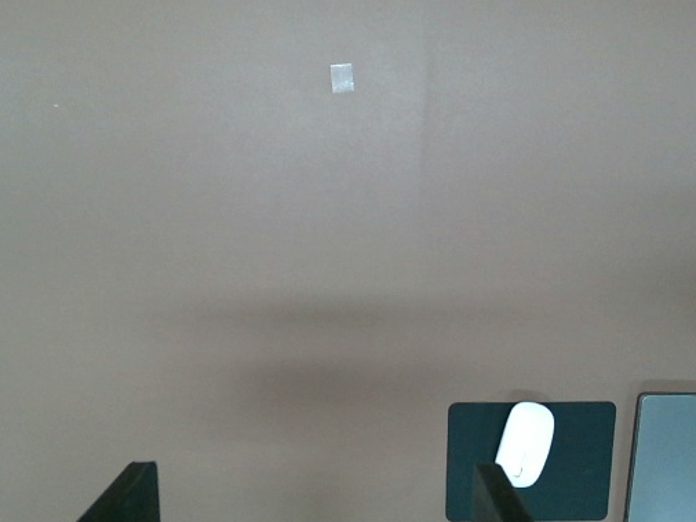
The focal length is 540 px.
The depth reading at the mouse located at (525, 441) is 0.644 m.
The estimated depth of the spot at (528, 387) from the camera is 0.651 m.
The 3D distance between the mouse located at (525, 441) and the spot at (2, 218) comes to 0.681 m.
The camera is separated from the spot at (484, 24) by 0.584 m.
